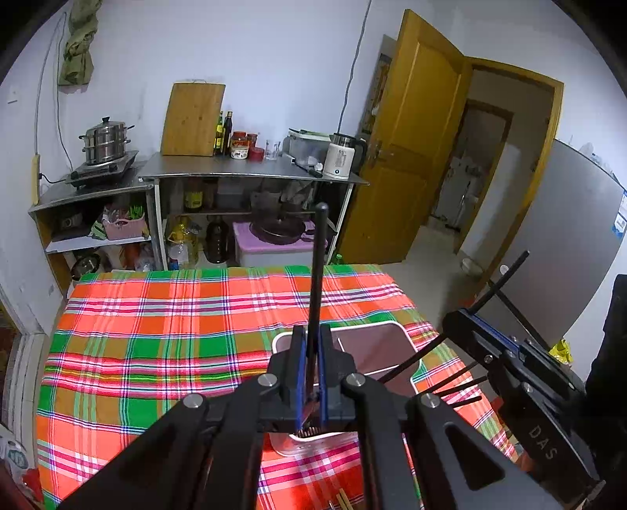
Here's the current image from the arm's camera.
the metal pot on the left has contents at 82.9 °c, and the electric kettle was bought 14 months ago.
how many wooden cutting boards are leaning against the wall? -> there is one wooden board leaning against the wall.
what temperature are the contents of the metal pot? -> the contents of the metal pot are at 82.9 °c.
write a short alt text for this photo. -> a robot gripper reaches over a table with a bright checked cloth in a kitchen.
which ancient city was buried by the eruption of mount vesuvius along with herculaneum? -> pompeii
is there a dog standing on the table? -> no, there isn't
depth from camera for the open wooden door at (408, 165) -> Maybe 144.6cm.
